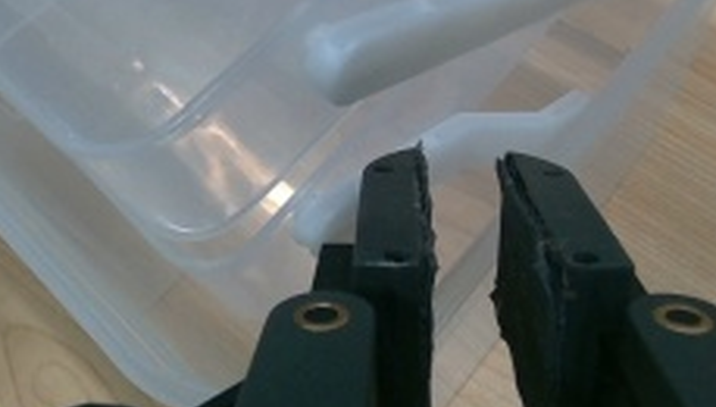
Of the spot at [282, 333] and the spot at [445, 114], which one is farther from the camera?
the spot at [445, 114]

what depth is the spot at [608, 277] at
2.8 in

The spot at [82, 223] and the spot at [642, 330]: distance?
8.2 in

The spot at [82, 223] — depth?
9.3 in

Please estimate how far the spot at [608, 277] lies from the spot at [282, 333].
1.4 in

How far from the camera would you say the spot at [620, 148] is?
8.6 in

Tell me which of the spot at [39, 355] and the spot at [642, 330] is more distant from the lens.
the spot at [39, 355]

